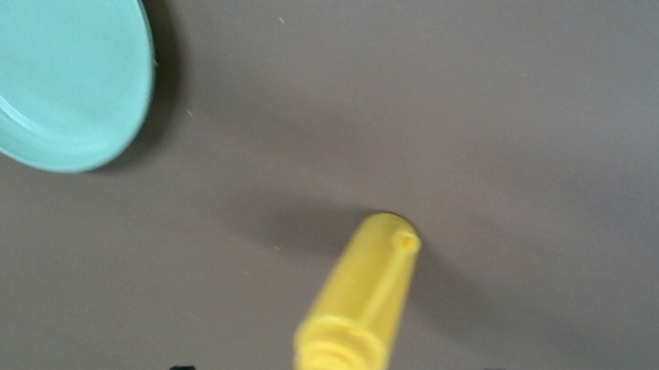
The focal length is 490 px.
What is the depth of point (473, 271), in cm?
37.1
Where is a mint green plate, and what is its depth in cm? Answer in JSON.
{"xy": [62, 40], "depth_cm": 36.2}
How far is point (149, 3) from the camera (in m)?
0.342
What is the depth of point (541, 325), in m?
0.376
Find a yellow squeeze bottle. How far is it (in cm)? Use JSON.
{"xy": [346, 334], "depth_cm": 24.0}
